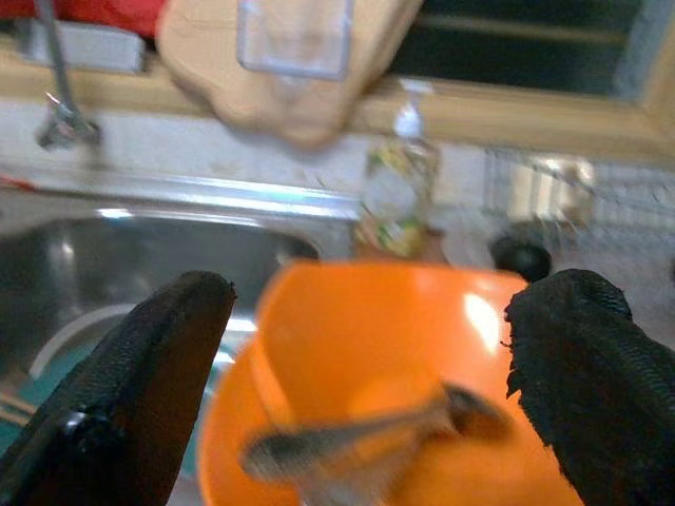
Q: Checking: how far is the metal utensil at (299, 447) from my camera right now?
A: It's about 14 cm away.
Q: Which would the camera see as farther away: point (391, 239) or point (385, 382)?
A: Point (391, 239), it's more distant.
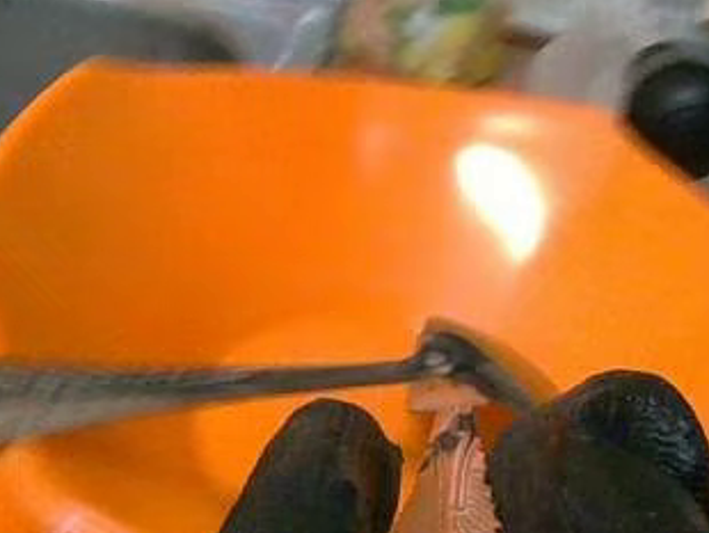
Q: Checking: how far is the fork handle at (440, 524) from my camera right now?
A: It's about 9 cm away.
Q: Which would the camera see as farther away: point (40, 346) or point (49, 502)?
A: Point (40, 346), it's more distant.
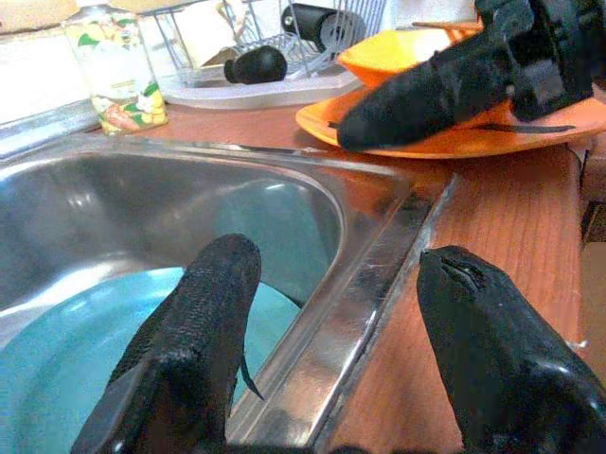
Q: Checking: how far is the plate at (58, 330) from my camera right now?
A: It's about 30 cm away.
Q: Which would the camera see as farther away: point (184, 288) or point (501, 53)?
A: Point (501, 53), it's more distant.
